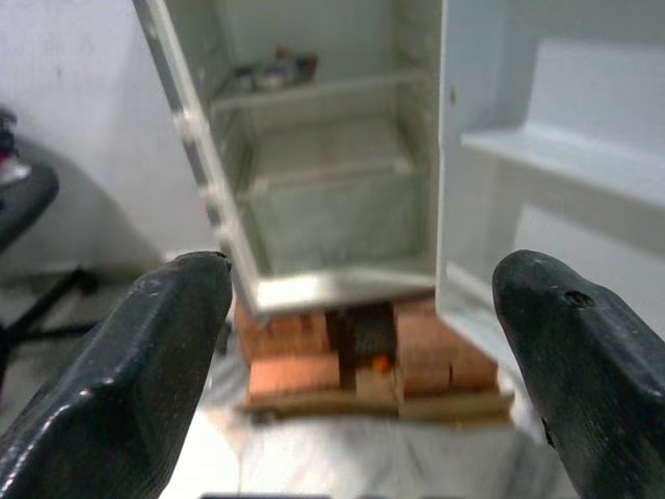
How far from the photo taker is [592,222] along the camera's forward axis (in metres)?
0.477

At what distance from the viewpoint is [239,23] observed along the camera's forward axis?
84.1 centimetres

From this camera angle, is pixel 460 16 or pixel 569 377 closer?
pixel 569 377

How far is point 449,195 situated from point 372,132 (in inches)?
14.65

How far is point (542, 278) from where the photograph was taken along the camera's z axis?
0.083m

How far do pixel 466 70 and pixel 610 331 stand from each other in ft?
1.581

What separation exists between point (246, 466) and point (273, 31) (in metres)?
0.880

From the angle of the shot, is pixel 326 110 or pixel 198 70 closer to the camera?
pixel 198 70

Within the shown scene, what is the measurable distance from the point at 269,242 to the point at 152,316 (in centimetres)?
80.5

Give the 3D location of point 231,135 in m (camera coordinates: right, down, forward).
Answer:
(-0.197, -0.211, 0.775)

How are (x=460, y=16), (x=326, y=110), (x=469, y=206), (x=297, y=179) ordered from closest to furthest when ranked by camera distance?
1. (x=460, y=16)
2. (x=469, y=206)
3. (x=297, y=179)
4. (x=326, y=110)

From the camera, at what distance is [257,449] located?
85.1cm

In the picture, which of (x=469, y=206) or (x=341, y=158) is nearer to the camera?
(x=469, y=206)

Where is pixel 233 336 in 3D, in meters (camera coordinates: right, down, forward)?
(-0.273, 0.228, 1.100)

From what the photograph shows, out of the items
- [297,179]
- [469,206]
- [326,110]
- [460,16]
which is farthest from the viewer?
[326,110]

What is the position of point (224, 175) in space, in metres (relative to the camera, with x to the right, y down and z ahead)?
(-0.192, -0.127, 0.715)

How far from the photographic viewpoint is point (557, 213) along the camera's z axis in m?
0.518

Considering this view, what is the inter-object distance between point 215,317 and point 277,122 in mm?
921

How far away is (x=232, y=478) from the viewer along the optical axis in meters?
0.811

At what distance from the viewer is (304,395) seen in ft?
2.875

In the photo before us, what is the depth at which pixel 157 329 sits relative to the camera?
2.54 inches

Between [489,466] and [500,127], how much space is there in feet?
2.065

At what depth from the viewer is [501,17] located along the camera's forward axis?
0.445 m
